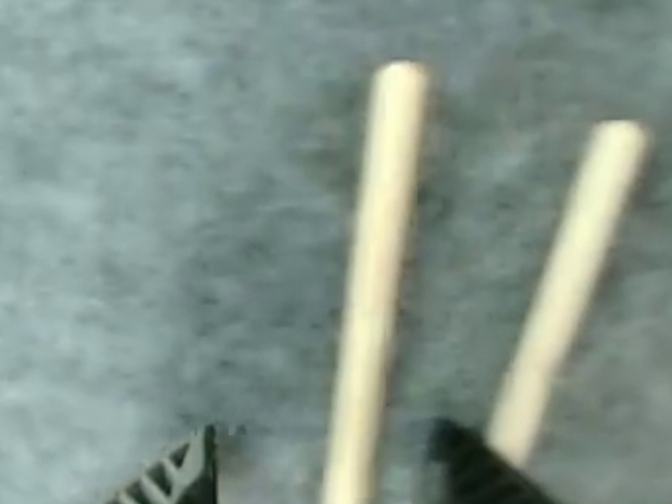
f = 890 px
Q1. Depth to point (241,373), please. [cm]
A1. 11.0 cm

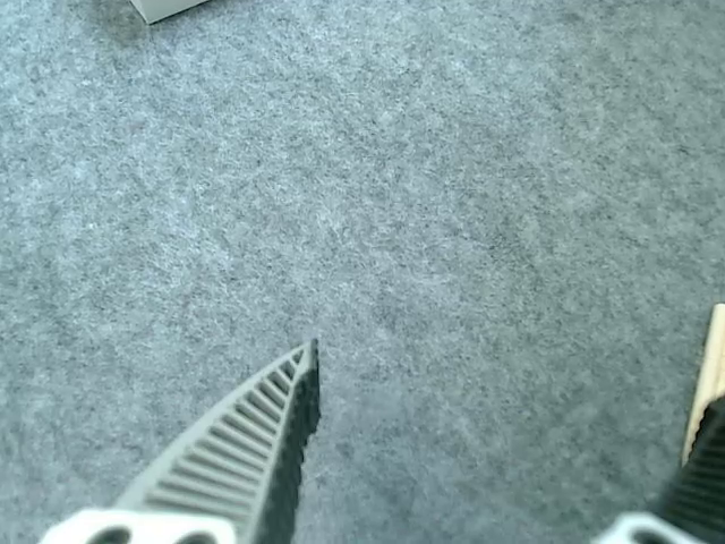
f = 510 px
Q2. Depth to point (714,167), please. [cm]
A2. 23.5 cm

